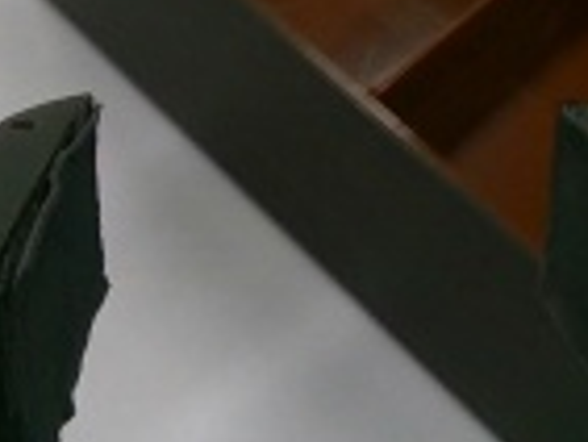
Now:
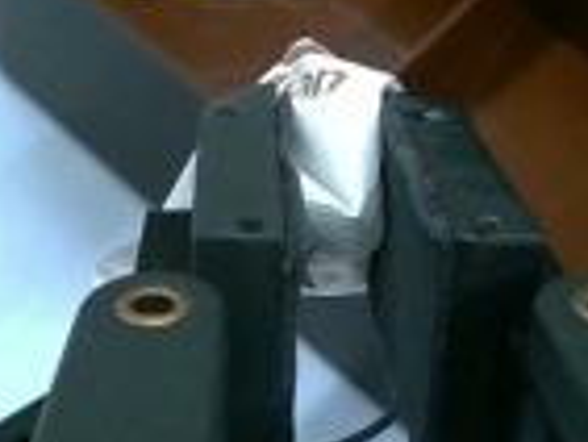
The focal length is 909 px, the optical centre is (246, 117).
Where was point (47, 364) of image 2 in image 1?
hidden
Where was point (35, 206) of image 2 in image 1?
hidden
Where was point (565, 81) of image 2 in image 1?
out of view
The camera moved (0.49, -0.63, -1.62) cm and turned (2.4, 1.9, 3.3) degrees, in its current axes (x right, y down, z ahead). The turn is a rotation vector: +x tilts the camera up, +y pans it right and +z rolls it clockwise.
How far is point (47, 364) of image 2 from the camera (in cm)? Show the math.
Match in image 1: hidden, so can't triangulate
Estimated depth ~ 20.2 cm
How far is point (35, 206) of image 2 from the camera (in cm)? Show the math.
Match in image 1: hidden, so can't triangulate
Estimated depth ~ 22.3 cm
